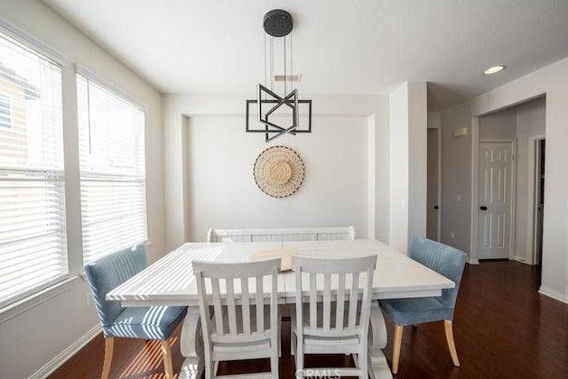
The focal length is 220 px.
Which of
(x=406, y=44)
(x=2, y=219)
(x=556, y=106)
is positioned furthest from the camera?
(x=556, y=106)

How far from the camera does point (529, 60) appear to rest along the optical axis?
2.33m

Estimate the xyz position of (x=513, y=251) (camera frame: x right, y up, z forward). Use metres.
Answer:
(3.80, -1.03, 3.64)

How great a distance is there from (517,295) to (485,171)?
1.90 m

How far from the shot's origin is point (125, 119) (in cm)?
239

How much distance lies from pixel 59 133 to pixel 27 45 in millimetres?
566

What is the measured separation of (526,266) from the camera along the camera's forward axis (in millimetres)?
3389

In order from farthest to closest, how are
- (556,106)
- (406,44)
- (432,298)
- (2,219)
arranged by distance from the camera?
(556,106)
(406,44)
(432,298)
(2,219)

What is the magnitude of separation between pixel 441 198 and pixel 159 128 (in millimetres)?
4834

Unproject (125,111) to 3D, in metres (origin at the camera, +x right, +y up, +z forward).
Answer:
(-1.74, 0.86, 2.40)

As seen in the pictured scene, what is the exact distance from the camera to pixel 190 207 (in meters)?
3.25

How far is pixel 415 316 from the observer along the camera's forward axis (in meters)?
1.51

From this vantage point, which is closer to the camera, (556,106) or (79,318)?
(79,318)

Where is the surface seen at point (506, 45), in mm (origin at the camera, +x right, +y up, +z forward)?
(2074, 1346, 2055)

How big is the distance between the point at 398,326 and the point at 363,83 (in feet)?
8.69

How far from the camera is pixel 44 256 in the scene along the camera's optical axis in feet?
5.08

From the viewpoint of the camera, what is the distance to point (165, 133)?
10.0 ft

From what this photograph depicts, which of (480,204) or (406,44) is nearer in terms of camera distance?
(406,44)

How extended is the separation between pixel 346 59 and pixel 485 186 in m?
3.20

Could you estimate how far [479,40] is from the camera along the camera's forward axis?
6.42 ft

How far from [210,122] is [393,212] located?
294 cm

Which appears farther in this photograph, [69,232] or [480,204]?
[480,204]

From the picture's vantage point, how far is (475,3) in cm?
156
